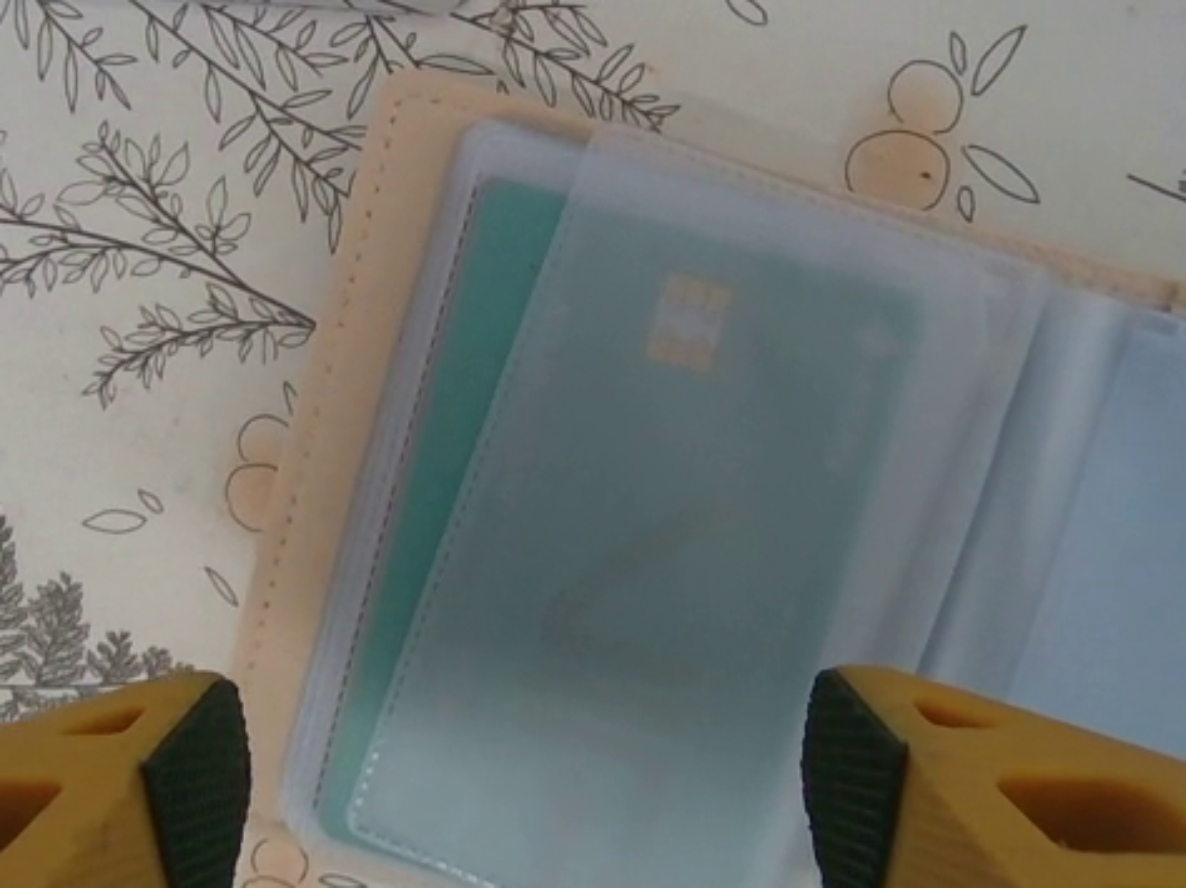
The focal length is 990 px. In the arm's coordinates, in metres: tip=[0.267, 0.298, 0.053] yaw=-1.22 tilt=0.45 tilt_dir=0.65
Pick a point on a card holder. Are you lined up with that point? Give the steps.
Card holder: pixel (344, 387)
Going straight down, the gripper lands at: (561, 623)
Offset right in the image ≈ -0.029 m
Offset up in the image ≈ 0.030 m
Image right, in the arm's axes = (cos(yaw), sin(yaw)) = (cos(-1.22), sin(-1.22)) = (0.344, -0.939)
Image up, in the arm's axes = (-sin(yaw), cos(yaw)) = (0.939, 0.344)
Move = offset right × image right + offset up × image up = -0.029 × (0.344, -0.939) + 0.030 × (0.939, 0.344) = (0.018, 0.038) m
Target = tip + move = (0.267, 0.298) + (0.018, 0.038) = (0.285, 0.336) m
Distance to move = √(0.018² + 0.038²) = 0.042 m
Lined up (within 0.02 m)? 0.042 ≥ 0.02, so no
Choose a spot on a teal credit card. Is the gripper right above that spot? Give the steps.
Teal credit card: pixel (683, 512)
Going straight down, the gripper lands at: (561, 623)
Offset right in the image ≈ 0.015 m
Offset up in the image ≈ 0.015 m
Image right, in the arm's axes = (cos(yaw), sin(yaw)) = (cos(-1.22), sin(-1.22)) = (0.344, -0.939)
Image up, in the arm's axes = (-sin(yaw), cos(yaw)) = (0.939, 0.344)
Move = offset right × image right + offset up × image up = 0.015 × (0.344, -0.939) + 0.015 × (0.939, 0.344) = (0.019, -0.009) m
Target = tip + move = (0.267, 0.298) + (0.019, -0.009) = (0.286, 0.289) m
Distance to move = √(0.019² + (-0.009)²) = 0.021 m
Lined up (within 0.02 m)? 0.021 ≥ 0.02, so no
